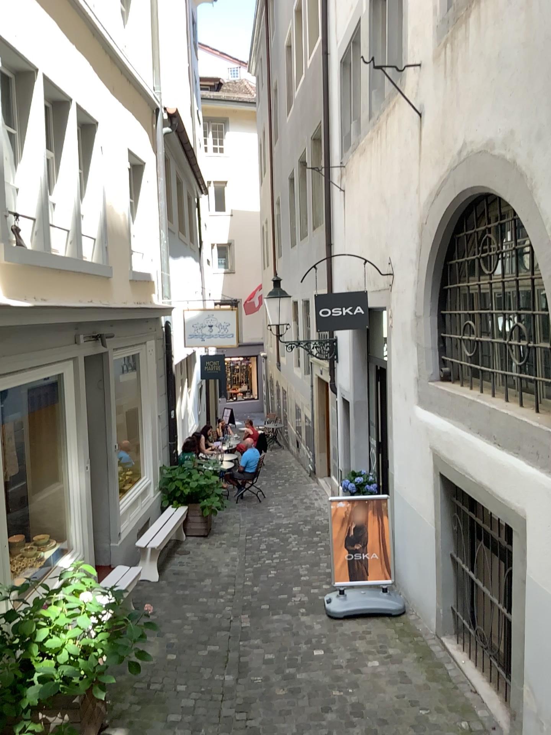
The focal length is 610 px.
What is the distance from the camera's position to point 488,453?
4.18m

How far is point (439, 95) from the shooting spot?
461 centimetres

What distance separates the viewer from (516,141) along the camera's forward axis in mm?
3432

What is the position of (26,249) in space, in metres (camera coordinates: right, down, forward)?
(-1.99, -0.92, 4.87)

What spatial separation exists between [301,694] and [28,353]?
11.1 feet

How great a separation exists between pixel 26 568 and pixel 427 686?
128 inches

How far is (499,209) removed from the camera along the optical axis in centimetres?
419

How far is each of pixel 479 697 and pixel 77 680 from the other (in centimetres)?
285

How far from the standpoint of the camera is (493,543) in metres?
4.23

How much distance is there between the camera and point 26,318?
14.9ft

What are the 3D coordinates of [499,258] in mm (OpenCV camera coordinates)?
(1525, -732, 4207)

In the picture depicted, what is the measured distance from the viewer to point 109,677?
13.1 ft

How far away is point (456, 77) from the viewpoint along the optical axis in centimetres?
426

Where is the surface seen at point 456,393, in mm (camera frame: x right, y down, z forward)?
(1416, 221, 4840)

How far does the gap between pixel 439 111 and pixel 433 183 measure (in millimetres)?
518

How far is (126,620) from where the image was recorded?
4.24 meters

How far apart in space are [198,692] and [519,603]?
2.47 metres
